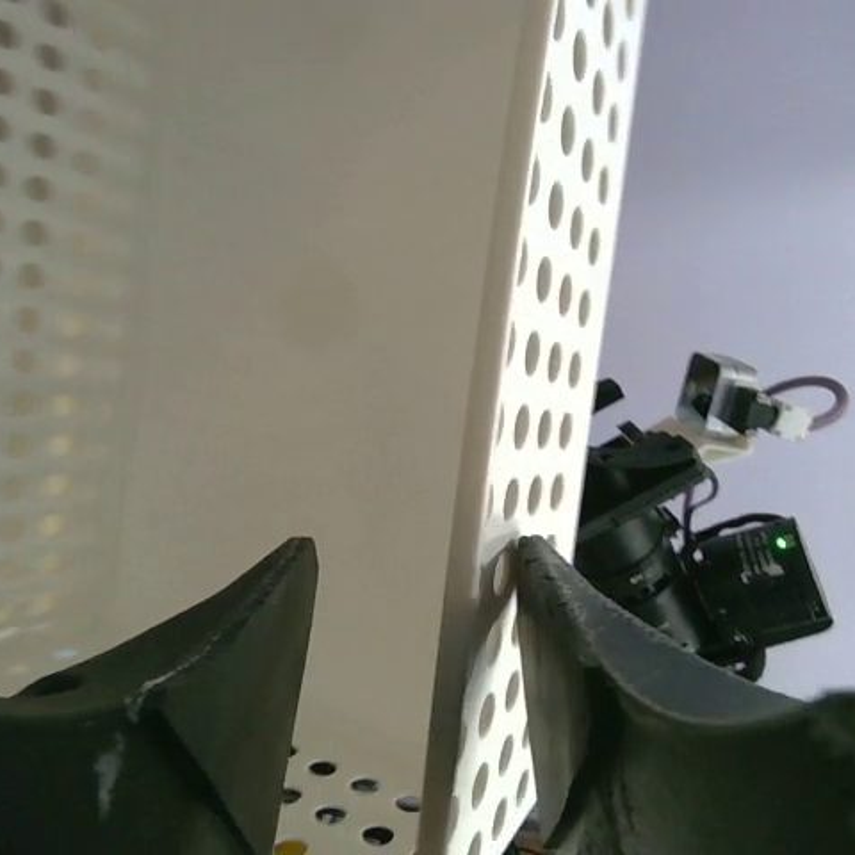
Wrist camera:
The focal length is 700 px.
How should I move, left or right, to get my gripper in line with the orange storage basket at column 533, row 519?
not in this picture
